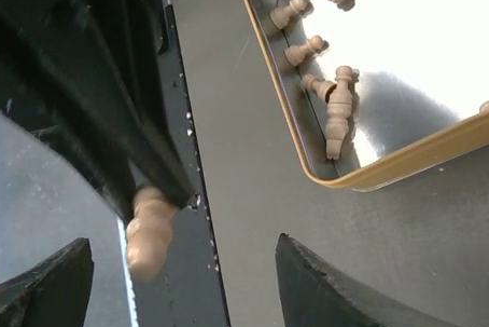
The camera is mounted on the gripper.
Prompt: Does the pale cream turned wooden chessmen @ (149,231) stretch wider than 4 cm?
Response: No.

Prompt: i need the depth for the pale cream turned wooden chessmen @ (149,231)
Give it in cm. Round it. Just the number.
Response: 13

